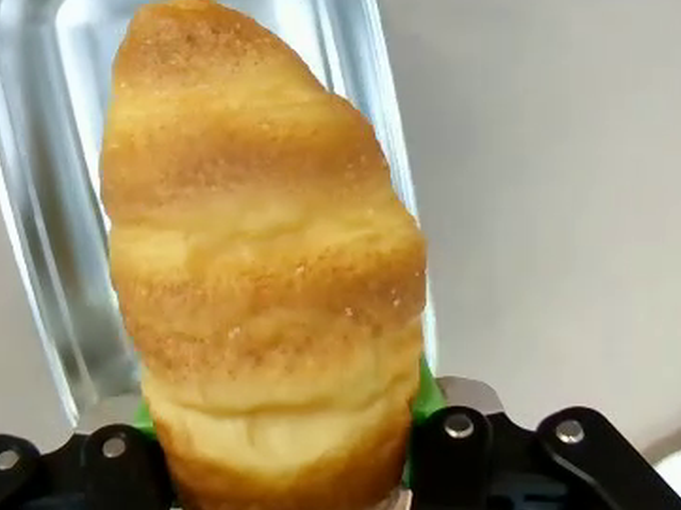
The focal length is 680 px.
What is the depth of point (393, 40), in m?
0.253
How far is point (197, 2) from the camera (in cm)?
11.7
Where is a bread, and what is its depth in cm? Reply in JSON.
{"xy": [259, 271], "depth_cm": 10.4}
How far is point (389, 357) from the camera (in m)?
0.108
